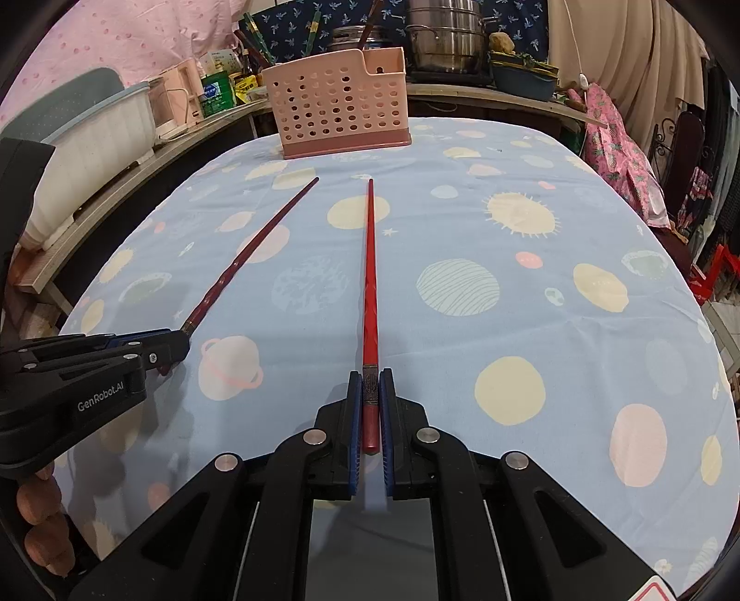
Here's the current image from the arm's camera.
> How far apart, point to point, are the surface at (366,491) and the surface at (273,144)?
[a] 2.415 m [b] 1.142 m [c] 0.540 m
c
> How far apart, point to point, are the surface at (561,320) and the surface at (434,138)?
[a] 0.537 m [b] 0.328 m [c] 0.879 m
b
> How far apart, point to point, are the surface at (574,409) and the surface at (298,144)?
[a] 0.270 m [b] 1.018 m [c] 0.420 m [d] 0.654 m
c
